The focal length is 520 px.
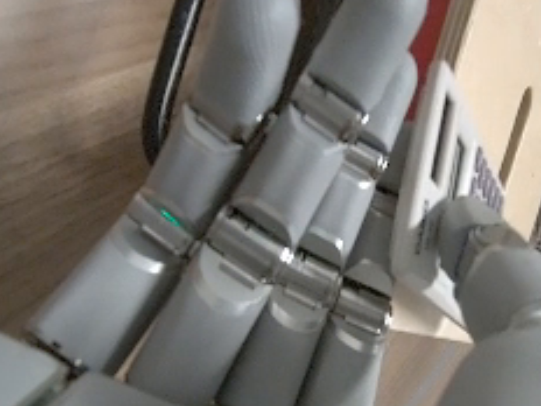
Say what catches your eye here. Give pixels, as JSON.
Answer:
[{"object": "calculator", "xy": [446, 157]}]

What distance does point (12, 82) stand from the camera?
17.8 cm

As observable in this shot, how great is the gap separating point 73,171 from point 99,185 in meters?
0.011

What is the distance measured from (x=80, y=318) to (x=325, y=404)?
47mm

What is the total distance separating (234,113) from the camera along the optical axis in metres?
0.098

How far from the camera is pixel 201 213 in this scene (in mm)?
98

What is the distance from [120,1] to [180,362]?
148 millimetres

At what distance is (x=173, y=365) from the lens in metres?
0.090

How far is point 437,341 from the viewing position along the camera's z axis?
0.514m

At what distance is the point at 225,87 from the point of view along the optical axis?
0.097m

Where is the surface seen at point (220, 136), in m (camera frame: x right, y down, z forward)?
(-0.009, -0.011, 0.099)

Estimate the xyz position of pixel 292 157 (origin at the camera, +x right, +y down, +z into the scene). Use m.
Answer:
(0.005, -0.007, 0.099)

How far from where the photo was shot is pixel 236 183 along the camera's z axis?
0.102 meters

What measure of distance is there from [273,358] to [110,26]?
5.68 inches

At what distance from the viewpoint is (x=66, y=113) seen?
7.57 inches
